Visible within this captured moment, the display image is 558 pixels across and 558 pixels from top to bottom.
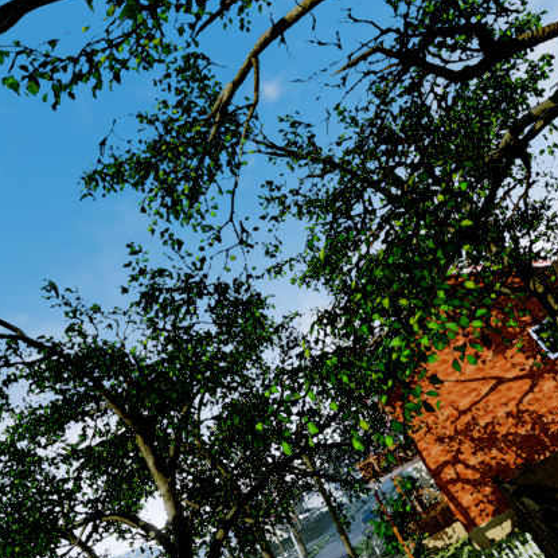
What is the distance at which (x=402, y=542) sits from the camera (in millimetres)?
19078

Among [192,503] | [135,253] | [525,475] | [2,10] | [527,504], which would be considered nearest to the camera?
[2,10]

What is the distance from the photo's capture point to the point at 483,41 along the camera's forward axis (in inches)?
164

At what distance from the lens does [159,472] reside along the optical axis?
1158 cm

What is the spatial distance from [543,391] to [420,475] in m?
22.2

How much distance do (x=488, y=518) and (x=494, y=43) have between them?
17.2 m

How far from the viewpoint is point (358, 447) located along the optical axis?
4437 millimetres

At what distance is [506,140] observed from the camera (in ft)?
24.8

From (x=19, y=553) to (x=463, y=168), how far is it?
13522 mm

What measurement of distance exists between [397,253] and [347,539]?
30.6 meters

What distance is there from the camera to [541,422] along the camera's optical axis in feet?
53.8

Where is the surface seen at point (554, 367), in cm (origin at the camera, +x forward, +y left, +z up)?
(1689, -1084, -354)

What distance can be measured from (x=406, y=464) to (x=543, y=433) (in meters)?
6.18

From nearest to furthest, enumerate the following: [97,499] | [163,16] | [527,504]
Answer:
[163,16]
[527,504]
[97,499]

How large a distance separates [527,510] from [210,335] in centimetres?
777

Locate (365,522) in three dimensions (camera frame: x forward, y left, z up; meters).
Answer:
(45.52, -9.29, -26.41)

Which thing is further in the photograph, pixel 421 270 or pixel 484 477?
pixel 484 477

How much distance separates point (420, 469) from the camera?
35520 millimetres

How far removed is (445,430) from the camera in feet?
56.8

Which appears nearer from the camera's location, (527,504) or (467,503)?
(527,504)

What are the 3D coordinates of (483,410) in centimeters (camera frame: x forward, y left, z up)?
(1716, -821, -534)

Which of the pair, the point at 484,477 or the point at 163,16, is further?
the point at 484,477

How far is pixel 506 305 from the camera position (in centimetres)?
1822
